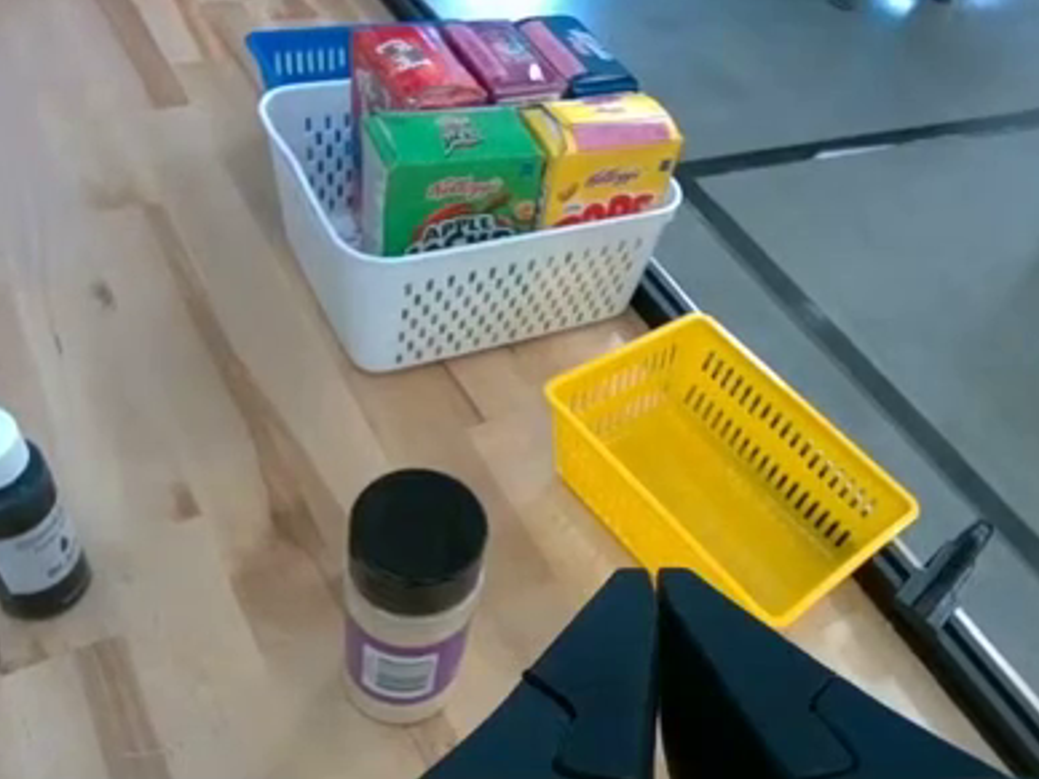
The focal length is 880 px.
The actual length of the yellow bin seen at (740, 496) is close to 16.1 cm.
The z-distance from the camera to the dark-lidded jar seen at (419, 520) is 28.1 cm.
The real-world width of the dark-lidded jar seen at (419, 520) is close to 4.2 cm.
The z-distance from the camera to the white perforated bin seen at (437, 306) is 42.5 cm.
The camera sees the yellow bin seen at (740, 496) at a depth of 45.5 cm.
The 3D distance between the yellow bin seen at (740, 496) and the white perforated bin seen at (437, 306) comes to 18.0 cm.
